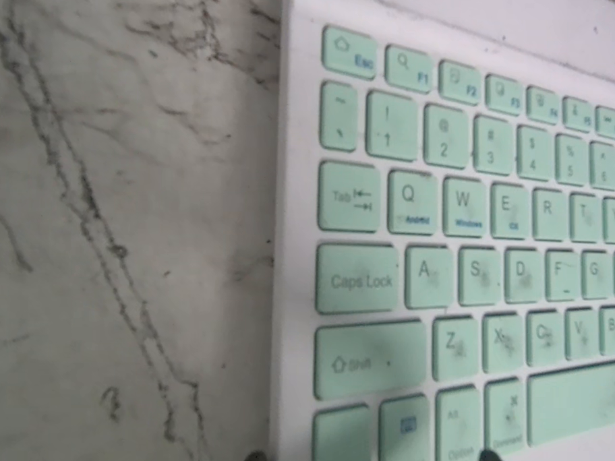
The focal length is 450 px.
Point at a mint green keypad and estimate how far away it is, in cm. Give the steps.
Pixel: (340, 102)
Edge pixels: (339, 83), (339, 150)
Size in the image = 150 − 83 = 67 px
Physical size ≈ 1.5 cm
Distance from the camera = focal length × physical size / size in the image = 450 × 1.5 / 67 = 10.1 cm
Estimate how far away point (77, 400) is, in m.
0.086
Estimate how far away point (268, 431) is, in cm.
10.3
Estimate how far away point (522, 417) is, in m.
0.124
